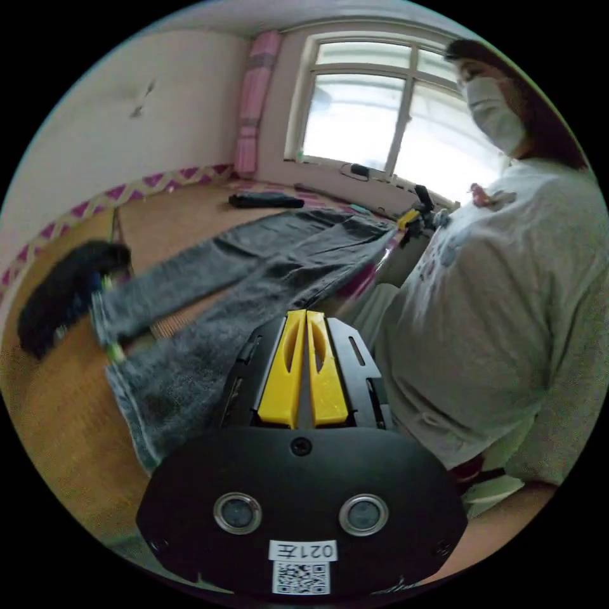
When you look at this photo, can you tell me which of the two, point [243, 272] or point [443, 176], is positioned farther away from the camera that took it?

point [443, 176]

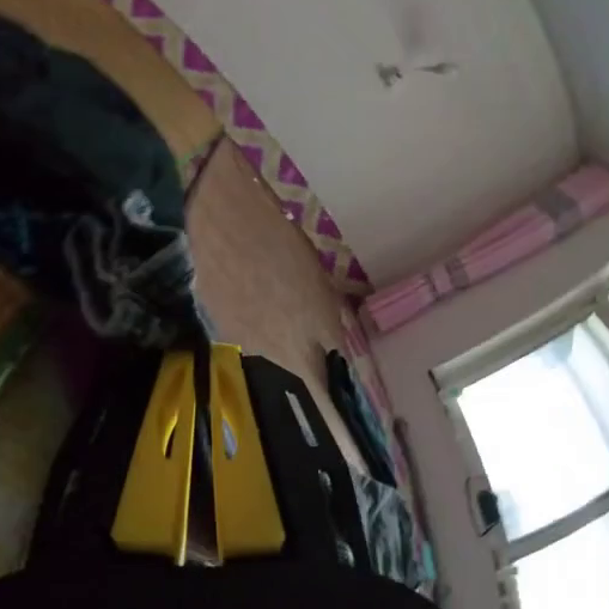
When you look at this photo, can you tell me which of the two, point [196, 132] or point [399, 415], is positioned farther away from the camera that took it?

point [399, 415]

